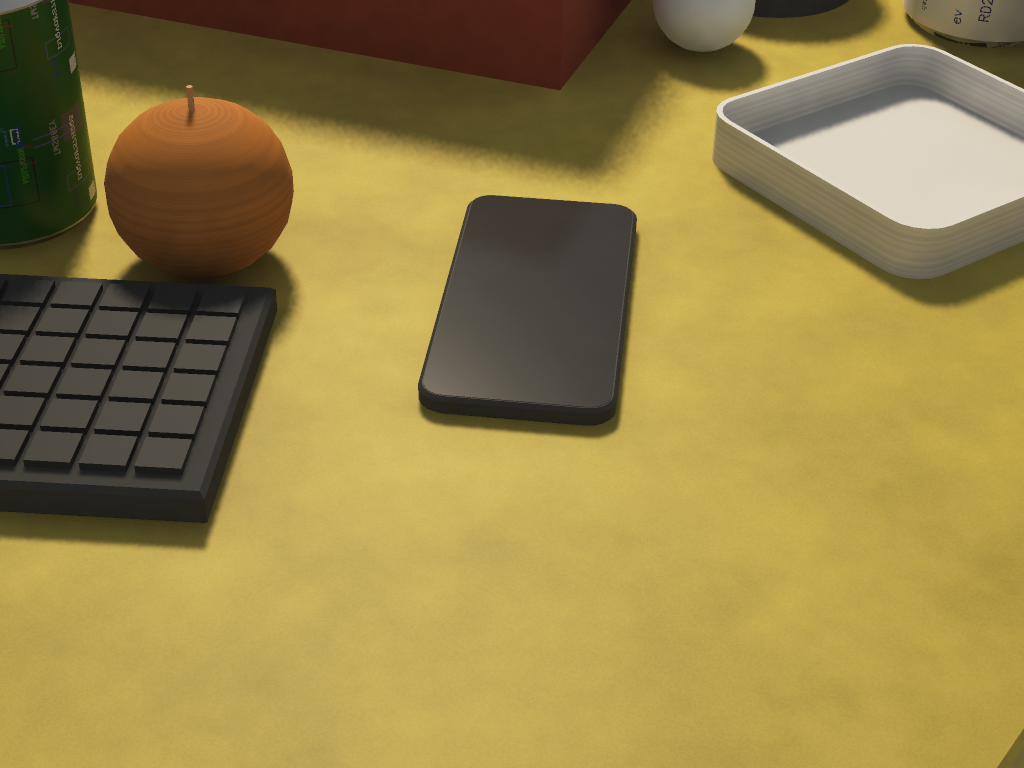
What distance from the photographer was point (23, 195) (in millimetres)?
679

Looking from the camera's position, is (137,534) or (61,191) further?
(61,191)

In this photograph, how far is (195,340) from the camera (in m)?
0.613

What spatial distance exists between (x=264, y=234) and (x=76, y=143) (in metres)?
0.100

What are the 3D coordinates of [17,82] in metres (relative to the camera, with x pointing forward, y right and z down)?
(0.652, -0.197, -0.120)

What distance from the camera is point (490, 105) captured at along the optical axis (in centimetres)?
81.2

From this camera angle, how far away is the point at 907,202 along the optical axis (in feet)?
2.409

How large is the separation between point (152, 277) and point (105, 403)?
0.365ft

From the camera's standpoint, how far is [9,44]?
64.2cm

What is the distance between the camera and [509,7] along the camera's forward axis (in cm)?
81.1

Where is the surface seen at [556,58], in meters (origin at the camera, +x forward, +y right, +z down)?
(0.817, 0.022, -0.162)

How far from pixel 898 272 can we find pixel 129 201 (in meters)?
0.316

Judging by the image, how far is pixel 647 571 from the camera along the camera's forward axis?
539 millimetres

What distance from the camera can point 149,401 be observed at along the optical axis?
58.3cm

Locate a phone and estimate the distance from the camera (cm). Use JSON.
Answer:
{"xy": [533, 312], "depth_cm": 64.7}

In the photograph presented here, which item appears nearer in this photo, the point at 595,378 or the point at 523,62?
the point at 595,378

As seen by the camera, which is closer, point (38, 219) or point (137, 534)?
point (137, 534)

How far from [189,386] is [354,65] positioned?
0.308m
